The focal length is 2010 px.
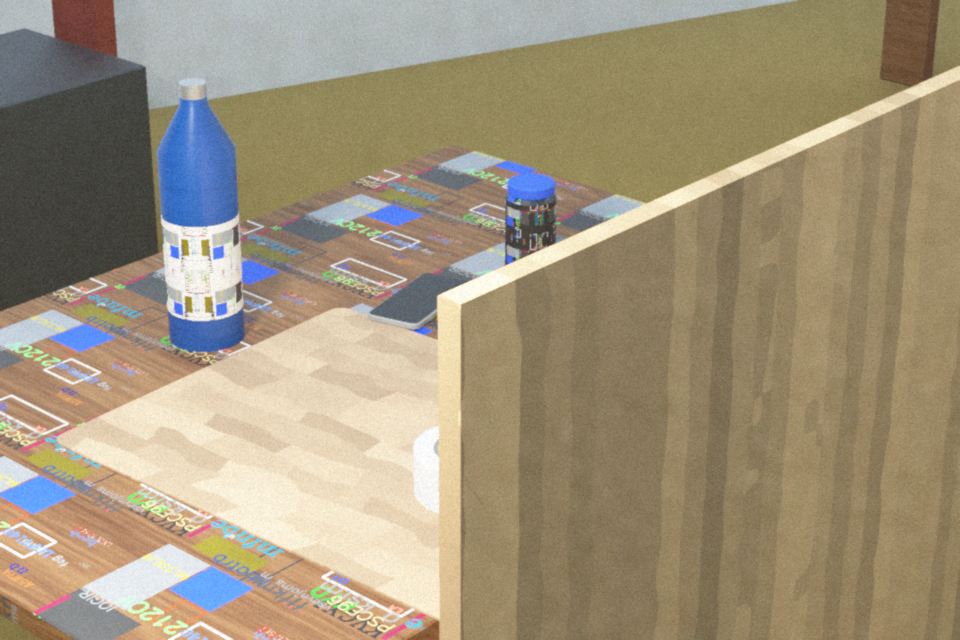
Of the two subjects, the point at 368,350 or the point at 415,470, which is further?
the point at 368,350

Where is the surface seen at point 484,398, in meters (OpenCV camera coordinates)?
(0.003, 0.053, 1.346)

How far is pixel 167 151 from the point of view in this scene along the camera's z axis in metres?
2.235

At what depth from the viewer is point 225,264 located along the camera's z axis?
2288 mm

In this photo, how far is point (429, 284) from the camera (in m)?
2.474

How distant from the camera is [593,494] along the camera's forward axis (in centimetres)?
148.1

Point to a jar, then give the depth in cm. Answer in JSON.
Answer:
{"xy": [529, 216], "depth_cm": 247.5}

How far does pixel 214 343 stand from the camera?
2319mm

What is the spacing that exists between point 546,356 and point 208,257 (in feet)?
3.148

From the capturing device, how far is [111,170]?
4.002 m

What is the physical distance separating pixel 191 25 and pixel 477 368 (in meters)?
3.904

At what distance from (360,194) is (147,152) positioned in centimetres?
138.2

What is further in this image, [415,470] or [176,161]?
[176,161]

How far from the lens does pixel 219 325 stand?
2.312 metres

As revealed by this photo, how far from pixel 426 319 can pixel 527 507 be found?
97.8 cm

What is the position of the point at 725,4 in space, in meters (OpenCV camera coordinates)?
(0.725, -0.931, 5.933)

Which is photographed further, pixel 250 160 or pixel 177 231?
pixel 250 160

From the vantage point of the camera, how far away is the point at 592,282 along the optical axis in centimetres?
140.3
